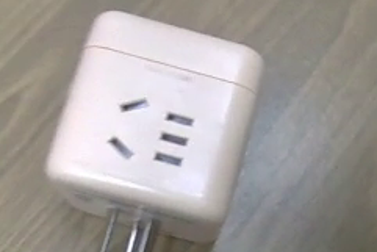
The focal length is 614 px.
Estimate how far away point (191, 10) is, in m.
0.25
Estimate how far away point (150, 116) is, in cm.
18.2
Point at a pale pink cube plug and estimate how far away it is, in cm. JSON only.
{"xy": [160, 129], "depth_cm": 18.2}
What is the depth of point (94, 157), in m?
0.18
